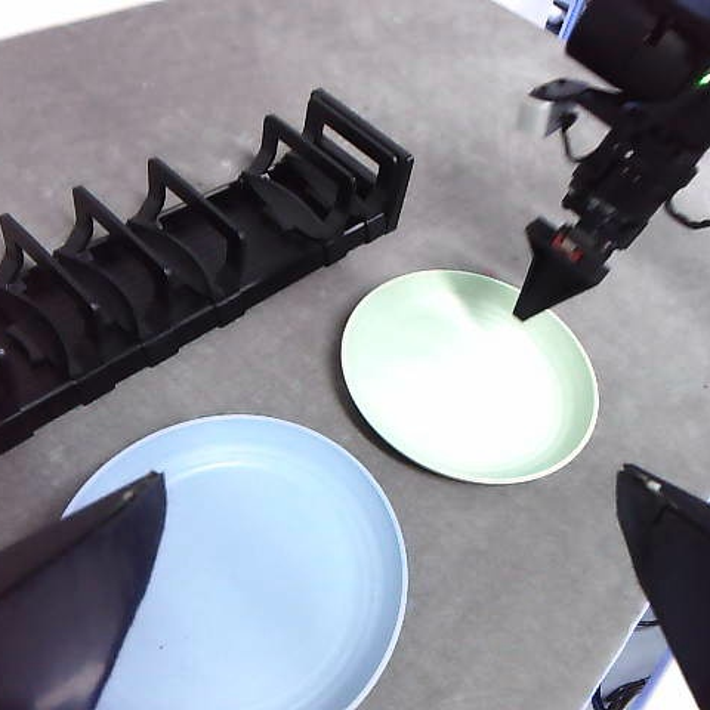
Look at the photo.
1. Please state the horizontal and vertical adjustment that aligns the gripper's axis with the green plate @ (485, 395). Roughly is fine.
Right by 7 cm / down by 14 cm
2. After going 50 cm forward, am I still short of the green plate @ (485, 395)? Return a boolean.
False
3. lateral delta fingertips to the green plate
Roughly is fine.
Right by 7 cm
